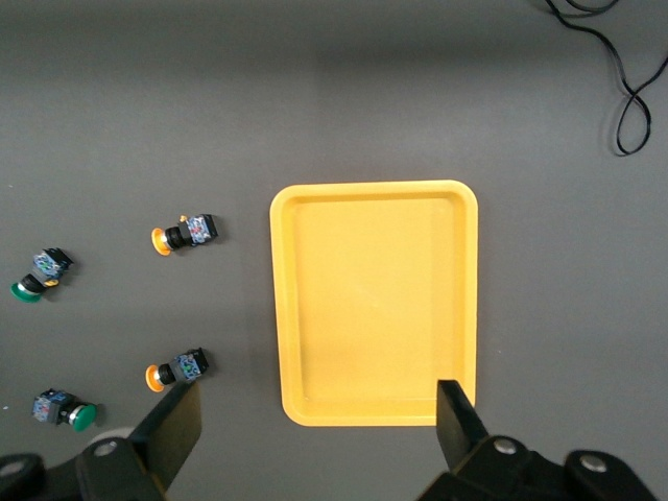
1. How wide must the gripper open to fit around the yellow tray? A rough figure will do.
26cm
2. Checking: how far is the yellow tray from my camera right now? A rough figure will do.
55cm
